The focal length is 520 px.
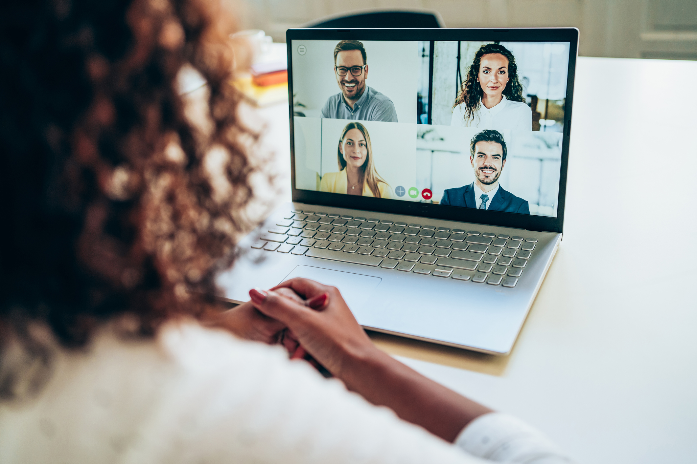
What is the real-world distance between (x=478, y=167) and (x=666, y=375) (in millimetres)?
386

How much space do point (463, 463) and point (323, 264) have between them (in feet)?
1.45

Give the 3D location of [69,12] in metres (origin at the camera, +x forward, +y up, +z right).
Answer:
(0.28, 0.12, -0.15)

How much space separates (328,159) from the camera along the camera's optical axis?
2.95 feet

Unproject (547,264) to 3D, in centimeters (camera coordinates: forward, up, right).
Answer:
(71, -4, 27)

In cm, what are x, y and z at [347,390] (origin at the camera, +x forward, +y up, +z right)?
(52, -16, 0)

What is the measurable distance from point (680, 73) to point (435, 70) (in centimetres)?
118

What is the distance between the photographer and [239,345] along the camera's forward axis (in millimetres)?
354

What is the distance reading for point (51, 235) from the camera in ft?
0.99

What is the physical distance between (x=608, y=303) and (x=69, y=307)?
59cm

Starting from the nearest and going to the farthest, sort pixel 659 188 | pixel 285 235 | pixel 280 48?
pixel 285 235
pixel 659 188
pixel 280 48

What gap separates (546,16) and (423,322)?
2.88 metres

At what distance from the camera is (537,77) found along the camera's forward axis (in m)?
0.74

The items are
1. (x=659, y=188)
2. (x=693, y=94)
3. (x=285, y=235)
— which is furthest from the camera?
(x=693, y=94)

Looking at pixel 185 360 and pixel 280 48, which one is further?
pixel 280 48

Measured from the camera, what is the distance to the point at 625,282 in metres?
0.68

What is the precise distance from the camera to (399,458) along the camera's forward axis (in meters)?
0.31

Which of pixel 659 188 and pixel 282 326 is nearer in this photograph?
pixel 282 326

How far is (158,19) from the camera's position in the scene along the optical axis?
31 cm

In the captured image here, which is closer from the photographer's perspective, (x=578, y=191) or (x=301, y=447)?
(x=301, y=447)

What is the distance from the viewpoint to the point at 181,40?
1.10 feet

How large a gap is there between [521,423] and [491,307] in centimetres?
21

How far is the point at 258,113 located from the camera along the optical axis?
1.57ft
